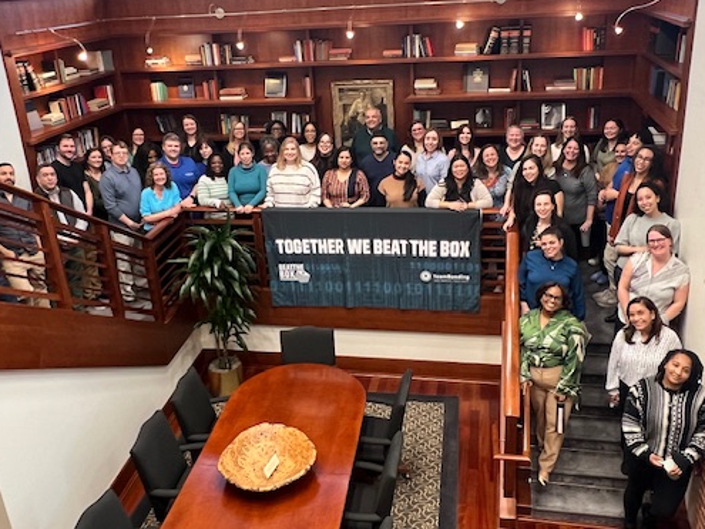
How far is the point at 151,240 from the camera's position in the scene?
5.85 meters

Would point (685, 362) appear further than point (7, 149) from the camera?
No

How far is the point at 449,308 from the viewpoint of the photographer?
20.4 ft

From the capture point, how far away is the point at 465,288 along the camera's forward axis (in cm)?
609

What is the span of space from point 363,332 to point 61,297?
9.74 ft

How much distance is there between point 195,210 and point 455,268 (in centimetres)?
244

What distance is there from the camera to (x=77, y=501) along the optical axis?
494 centimetres

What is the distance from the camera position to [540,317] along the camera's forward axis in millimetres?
4685

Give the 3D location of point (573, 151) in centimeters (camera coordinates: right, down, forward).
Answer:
(181, -93, 560)

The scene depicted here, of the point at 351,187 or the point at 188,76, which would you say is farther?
the point at 188,76

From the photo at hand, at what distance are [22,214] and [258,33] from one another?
195 inches

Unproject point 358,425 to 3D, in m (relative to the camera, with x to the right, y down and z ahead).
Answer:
(0.04, 1.05, 4.46)

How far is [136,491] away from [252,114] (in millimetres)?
5035

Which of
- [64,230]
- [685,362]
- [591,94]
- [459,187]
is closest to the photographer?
[685,362]

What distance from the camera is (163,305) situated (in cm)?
610

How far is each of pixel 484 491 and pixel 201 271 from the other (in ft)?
9.85

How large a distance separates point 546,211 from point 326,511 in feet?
8.82

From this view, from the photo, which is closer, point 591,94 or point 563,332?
point 563,332

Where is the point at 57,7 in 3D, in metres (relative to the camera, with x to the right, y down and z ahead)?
(-3.22, -2.80, 7.34)

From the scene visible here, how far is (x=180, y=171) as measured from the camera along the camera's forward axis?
21.9 ft

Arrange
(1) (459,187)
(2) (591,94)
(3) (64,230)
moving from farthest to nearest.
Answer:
(2) (591,94) → (1) (459,187) → (3) (64,230)

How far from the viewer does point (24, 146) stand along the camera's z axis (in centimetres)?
675

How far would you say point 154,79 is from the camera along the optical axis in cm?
875
